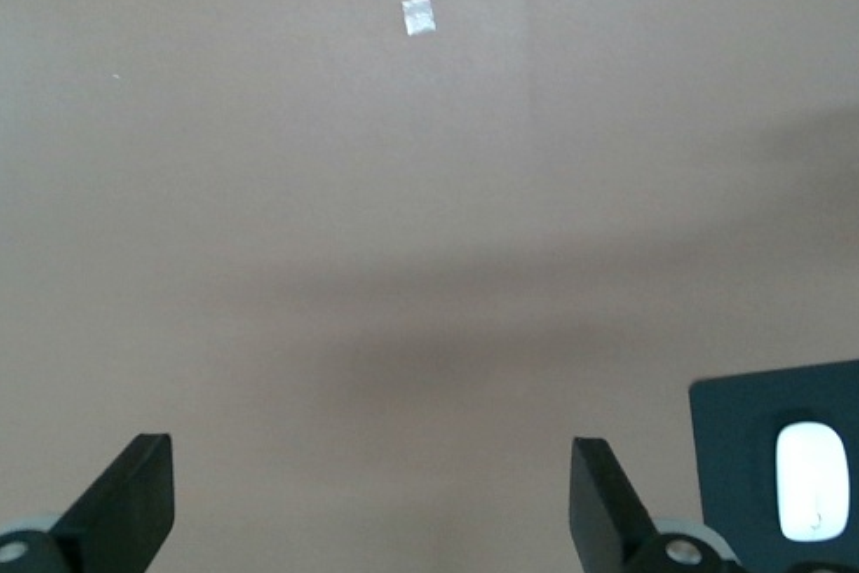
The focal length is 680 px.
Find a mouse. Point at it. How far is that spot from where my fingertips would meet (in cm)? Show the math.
Where the fingertips would meet: at (374, 452), depth ≈ 16.4 cm
Mouse: at (812, 479), depth ≈ 60.0 cm
Ahead = object depth − fingertip depth = 60.0 − 16.4 = 43.6 cm
Right of the fingertips ≈ 36.6 cm
Down from the fingertips ≈ 19.1 cm
Total distance = √(ahead² + right² + down²) = √(43.6² + 36.6² + 19.1²) = 60.0 cm
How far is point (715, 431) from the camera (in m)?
0.610
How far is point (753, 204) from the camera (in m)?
0.587
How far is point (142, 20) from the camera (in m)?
0.603
